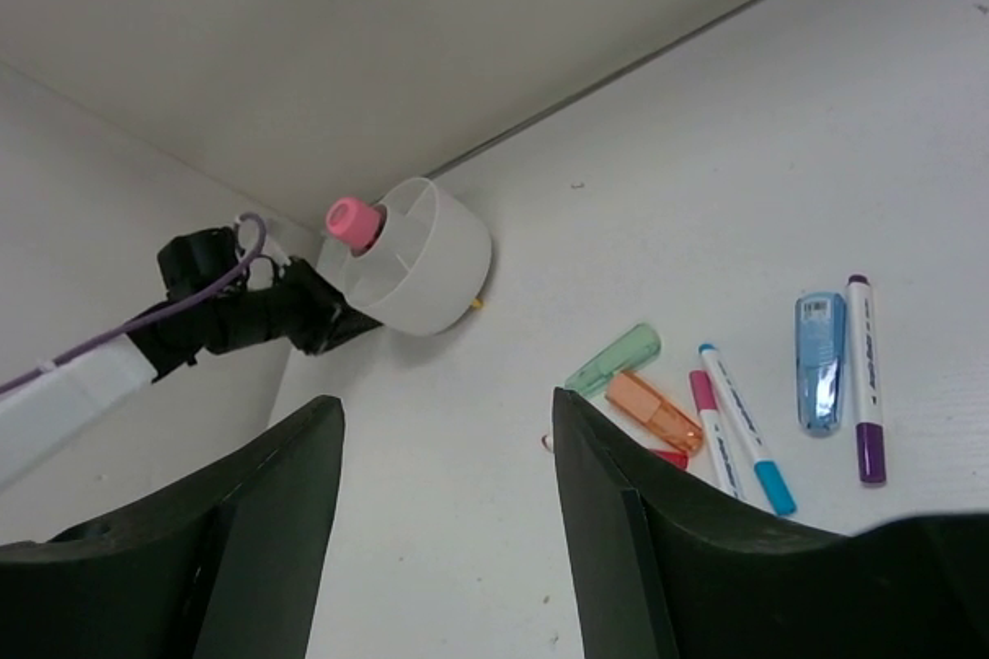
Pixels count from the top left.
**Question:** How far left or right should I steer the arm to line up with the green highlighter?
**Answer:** right: 13.1 cm

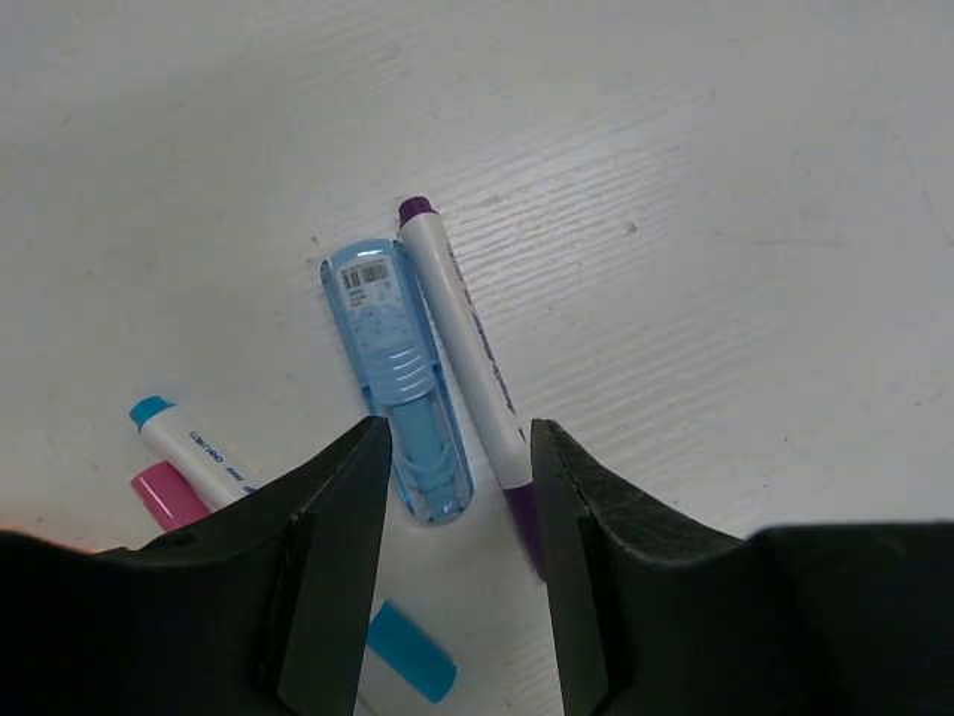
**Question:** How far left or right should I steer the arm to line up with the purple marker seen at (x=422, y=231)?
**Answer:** left: 1.2 cm

